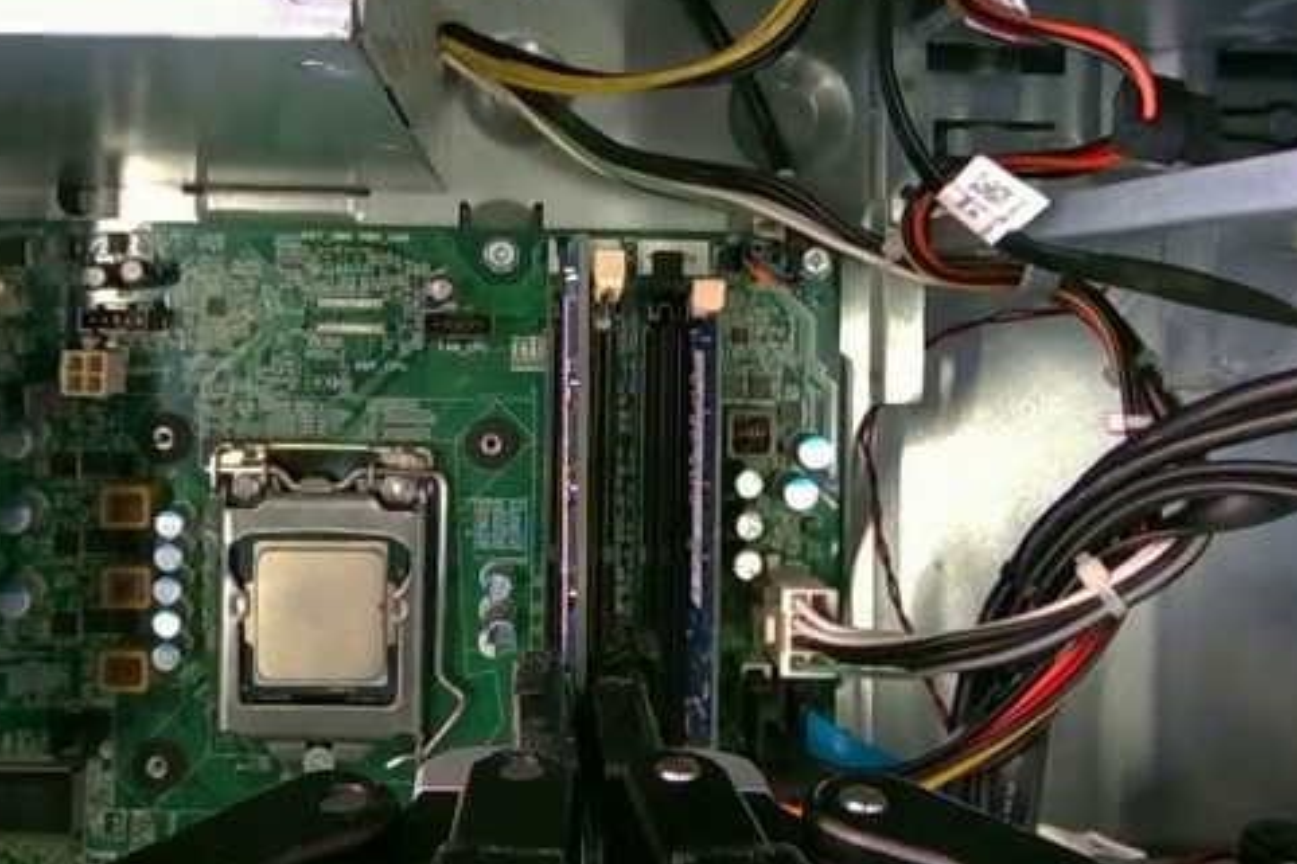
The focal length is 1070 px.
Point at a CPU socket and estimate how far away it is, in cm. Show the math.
Position in the image: (335, 531)
Opposite edges: (329, 448), (329, 744)
Span in pixels = 744 - 448 = 296 px
Real span: about 6.7 cm
Distance from the camera = focal length * real span / span in pixels = 1070 * 6.7 / 296 = 24.2 cm
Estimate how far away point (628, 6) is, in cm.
26.0
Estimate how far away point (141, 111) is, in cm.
15.1
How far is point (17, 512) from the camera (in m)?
0.24
